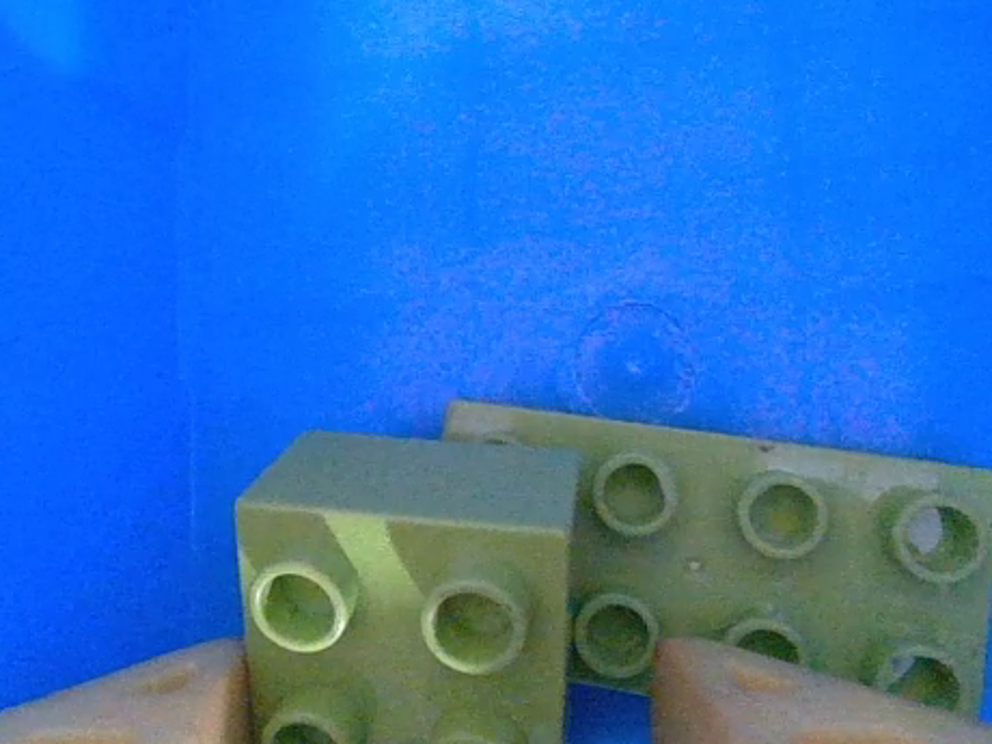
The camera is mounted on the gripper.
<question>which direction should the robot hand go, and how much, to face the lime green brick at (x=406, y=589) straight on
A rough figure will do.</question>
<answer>Left by 0.00 m; up by 0.02 m.</answer>
